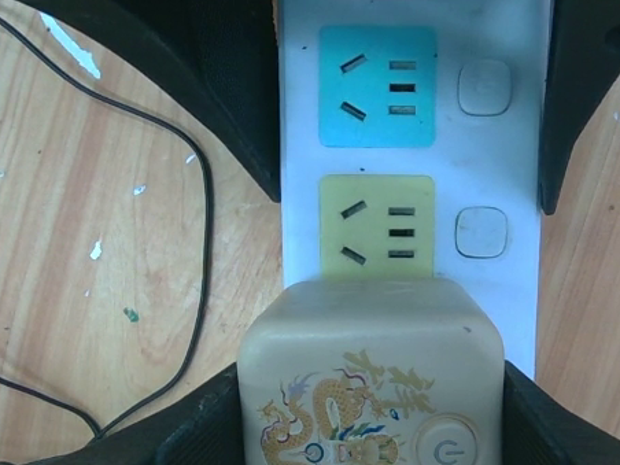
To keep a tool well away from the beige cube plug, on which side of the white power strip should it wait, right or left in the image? right
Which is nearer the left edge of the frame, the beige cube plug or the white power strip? the beige cube plug
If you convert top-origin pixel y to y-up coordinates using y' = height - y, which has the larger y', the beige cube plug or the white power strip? the white power strip
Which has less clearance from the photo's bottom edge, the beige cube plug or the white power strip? the beige cube plug
